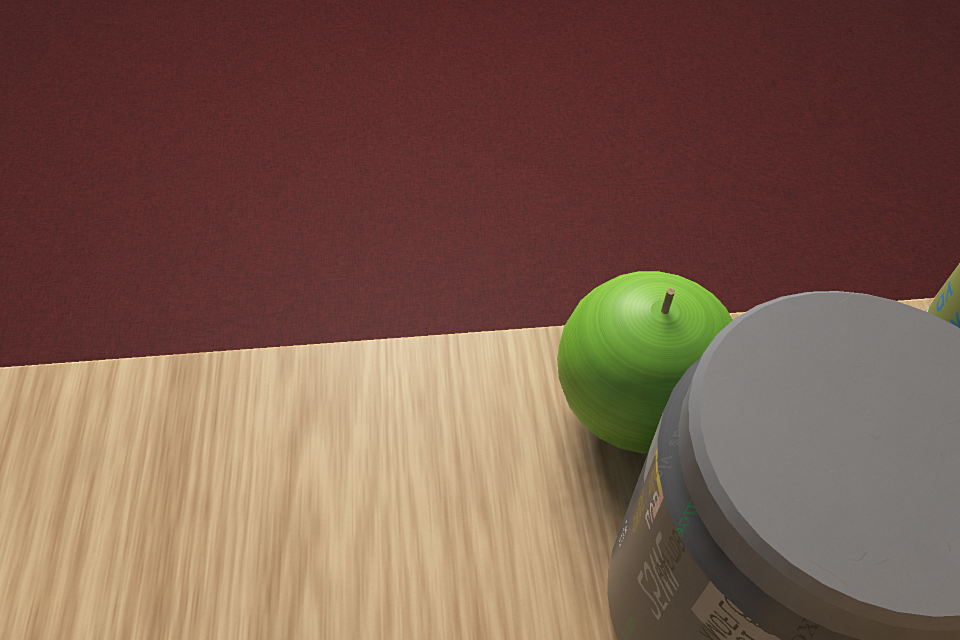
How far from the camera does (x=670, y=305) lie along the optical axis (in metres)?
0.257

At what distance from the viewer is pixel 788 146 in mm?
1520

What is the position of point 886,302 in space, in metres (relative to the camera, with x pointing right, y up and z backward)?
(0.096, 0.004, -0.192)

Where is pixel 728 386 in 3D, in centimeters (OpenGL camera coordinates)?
(5.4, -1.5, -17.7)

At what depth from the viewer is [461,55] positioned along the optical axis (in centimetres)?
168.4

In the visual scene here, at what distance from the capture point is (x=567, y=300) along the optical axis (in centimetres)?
129.8

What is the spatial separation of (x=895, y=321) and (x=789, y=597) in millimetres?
71

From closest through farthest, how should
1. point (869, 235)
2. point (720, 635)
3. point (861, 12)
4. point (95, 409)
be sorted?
point (720, 635)
point (95, 409)
point (869, 235)
point (861, 12)

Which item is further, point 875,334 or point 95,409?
point 95,409

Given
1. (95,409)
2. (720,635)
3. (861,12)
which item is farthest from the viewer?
(861,12)

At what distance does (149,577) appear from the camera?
268 mm

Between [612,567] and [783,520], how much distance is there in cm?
10.3

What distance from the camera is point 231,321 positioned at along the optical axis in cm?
127.0

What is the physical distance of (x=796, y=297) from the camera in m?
0.192

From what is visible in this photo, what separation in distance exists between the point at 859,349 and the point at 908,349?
0.037 feet

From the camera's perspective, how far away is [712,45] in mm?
1709

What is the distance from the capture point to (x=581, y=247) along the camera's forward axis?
1.366 meters

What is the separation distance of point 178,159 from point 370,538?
137.2 cm

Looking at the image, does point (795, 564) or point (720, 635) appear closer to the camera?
point (795, 564)

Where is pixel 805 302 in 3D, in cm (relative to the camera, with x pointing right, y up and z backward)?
(7.7, 0.4, -19.1)

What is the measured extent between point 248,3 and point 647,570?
6.063ft

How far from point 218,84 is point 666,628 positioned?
162.4 centimetres
